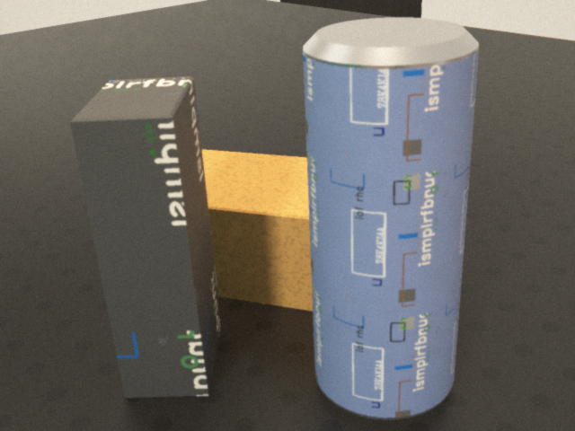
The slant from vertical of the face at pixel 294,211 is 89 deg.
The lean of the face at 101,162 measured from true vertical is 0 deg.
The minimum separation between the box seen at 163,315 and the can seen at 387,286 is 4.1 centimeters.
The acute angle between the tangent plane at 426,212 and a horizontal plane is 90 deg.
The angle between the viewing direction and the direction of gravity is 64 deg.
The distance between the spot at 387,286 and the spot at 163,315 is 8.3 centimeters.
